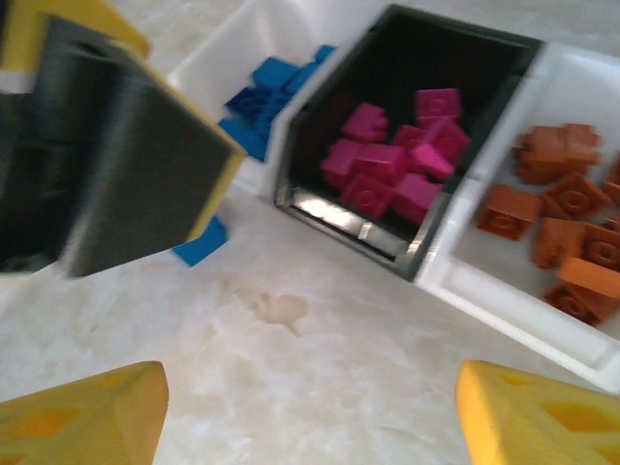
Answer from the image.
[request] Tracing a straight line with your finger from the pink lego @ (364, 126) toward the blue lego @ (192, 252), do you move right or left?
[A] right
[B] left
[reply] B
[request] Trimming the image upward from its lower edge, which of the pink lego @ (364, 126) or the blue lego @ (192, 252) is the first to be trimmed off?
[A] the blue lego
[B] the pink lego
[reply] A
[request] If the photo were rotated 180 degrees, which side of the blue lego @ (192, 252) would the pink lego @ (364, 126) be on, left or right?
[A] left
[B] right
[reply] A
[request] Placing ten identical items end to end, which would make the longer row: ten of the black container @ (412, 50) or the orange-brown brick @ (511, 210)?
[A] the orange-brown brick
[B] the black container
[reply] B
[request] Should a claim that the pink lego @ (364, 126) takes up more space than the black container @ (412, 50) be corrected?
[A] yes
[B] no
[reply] A
